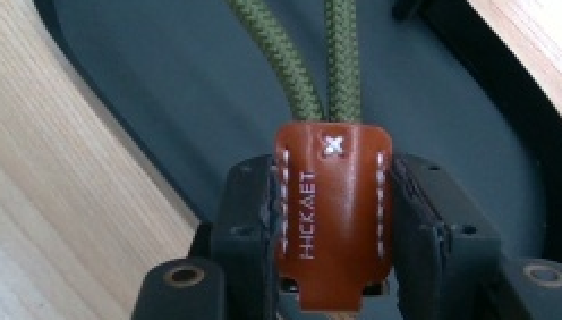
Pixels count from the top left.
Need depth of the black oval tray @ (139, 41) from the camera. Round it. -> About 24 centimeters
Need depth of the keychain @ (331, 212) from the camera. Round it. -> About 10 centimeters
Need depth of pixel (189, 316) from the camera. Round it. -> About 6 centimeters
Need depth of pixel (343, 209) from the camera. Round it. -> About 10 centimeters
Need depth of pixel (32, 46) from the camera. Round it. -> About 23 centimeters
